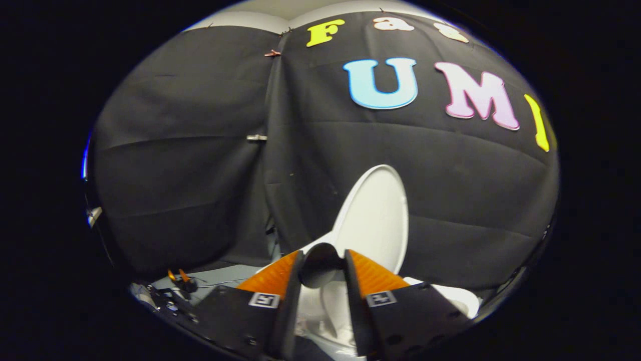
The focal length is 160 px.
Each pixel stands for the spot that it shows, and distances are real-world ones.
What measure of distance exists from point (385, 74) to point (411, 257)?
975 millimetres

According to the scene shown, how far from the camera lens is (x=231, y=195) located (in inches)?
33.29

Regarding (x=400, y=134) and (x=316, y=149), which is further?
(x=316, y=149)

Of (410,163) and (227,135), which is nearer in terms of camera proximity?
(410,163)

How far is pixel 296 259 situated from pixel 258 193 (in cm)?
100.6

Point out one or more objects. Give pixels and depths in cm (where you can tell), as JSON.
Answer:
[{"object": "dark rounded knob", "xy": [319, 264]}, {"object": "black cloth wall", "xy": [190, 165], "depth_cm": 60.5}, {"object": "toilet bowl", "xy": [320, 311]}, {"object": "white toilet lid", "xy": [376, 220]}]

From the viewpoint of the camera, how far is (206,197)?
713 mm

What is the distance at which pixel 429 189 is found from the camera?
549 mm

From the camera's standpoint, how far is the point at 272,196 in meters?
1.079

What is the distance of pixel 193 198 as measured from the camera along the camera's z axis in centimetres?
64.9

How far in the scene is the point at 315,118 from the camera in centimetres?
80.0

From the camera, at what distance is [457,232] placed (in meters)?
0.488

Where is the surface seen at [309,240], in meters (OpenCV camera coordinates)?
(-0.112, 0.447, 1.132)

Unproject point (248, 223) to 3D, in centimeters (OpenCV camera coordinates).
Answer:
(-50.8, 28.1, 99.1)

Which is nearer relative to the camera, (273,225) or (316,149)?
(316,149)

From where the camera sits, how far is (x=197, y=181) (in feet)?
2.143

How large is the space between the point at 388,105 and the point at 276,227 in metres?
1.133

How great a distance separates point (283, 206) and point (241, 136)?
0.600m
